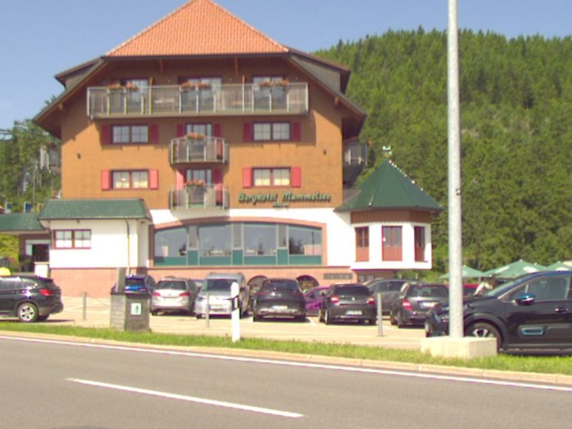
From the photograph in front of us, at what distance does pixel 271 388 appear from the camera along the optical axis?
10176 mm

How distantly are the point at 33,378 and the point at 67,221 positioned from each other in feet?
134

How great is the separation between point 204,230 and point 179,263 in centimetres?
262

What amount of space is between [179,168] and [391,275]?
1511cm

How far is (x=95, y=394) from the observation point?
9.69 metres

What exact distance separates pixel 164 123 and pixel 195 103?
6.23 m

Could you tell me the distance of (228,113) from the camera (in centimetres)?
5150

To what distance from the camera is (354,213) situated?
5122 centimetres

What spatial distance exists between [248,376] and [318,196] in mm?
41215

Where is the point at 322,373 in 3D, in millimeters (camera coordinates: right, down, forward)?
(505, 2231, 11808)

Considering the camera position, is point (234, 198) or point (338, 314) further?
point (234, 198)

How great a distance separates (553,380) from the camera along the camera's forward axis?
32.9 ft

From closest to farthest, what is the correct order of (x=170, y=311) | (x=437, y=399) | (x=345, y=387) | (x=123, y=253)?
(x=437, y=399) → (x=345, y=387) → (x=170, y=311) → (x=123, y=253)

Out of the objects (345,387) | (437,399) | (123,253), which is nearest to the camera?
(437,399)

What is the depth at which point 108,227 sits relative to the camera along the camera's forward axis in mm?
51321

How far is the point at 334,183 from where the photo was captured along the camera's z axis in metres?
52.7

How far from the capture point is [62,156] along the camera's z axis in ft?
174

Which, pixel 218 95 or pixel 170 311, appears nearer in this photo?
pixel 170 311

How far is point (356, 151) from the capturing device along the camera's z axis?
58165 millimetres

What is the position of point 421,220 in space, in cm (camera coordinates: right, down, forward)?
(844, 39, 5192)

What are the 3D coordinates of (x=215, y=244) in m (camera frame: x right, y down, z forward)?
(-4.64, 1.92, 52.72)

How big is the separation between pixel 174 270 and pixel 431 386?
43.2 metres

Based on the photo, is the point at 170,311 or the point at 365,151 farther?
the point at 365,151
